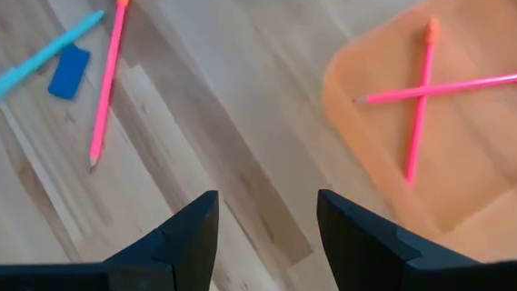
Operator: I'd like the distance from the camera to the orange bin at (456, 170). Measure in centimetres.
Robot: Estimated at 26.5 centimetres.
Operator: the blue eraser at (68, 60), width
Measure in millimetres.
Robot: About 25 millimetres, judging by the image.
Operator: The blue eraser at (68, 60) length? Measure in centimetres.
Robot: My estimate is 5.1 centimetres.
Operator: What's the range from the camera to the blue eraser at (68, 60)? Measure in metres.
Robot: Approximately 0.275 metres.
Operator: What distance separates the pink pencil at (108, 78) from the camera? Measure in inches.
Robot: Looks like 10.7 inches.
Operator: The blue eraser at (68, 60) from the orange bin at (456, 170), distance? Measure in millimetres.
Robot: Roughly 373 millimetres.
